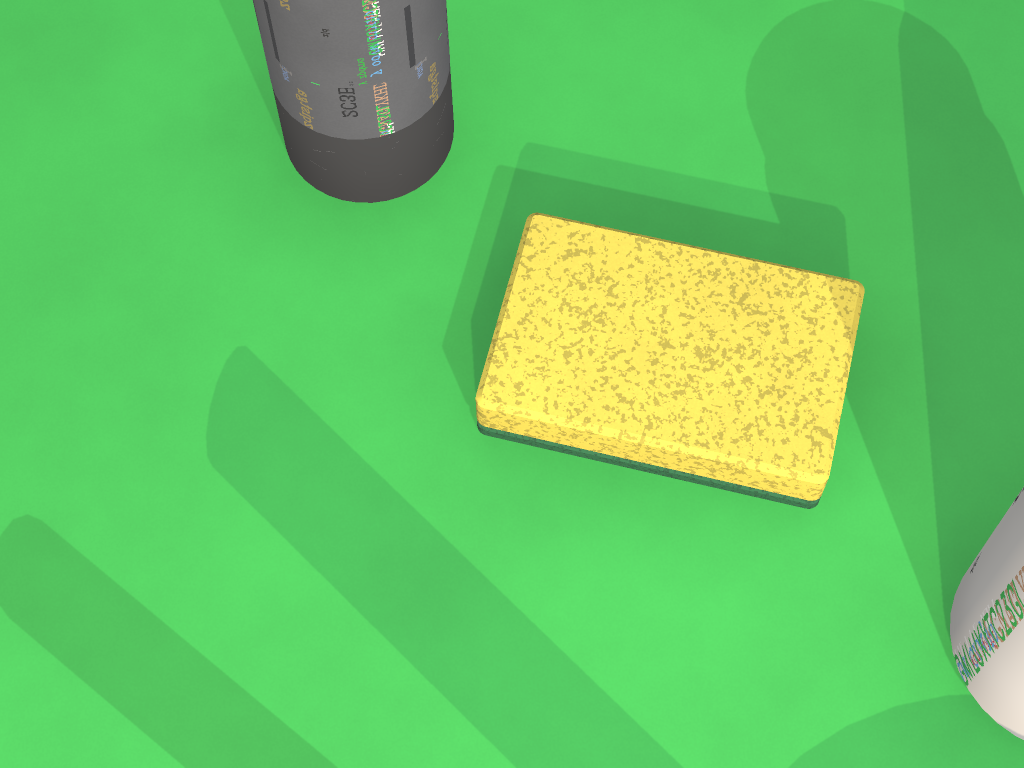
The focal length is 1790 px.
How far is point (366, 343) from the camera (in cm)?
59.6
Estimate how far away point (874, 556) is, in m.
0.562
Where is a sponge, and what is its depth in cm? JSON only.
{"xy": [671, 360], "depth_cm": 56.5}
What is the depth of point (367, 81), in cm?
55.4
